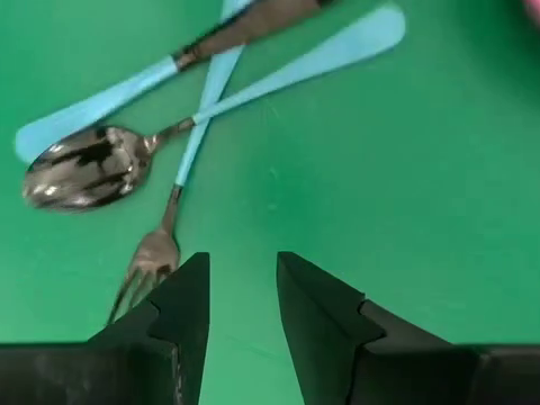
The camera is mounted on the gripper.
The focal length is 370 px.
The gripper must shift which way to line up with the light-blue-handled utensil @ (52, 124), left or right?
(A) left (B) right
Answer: (A) left
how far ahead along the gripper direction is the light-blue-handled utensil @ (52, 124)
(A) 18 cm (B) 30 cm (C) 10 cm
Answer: (C) 10 cm
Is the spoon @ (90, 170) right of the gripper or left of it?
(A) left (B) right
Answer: (A) left
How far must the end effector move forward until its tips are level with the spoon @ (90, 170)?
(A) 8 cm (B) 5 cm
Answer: (A) 8 cm
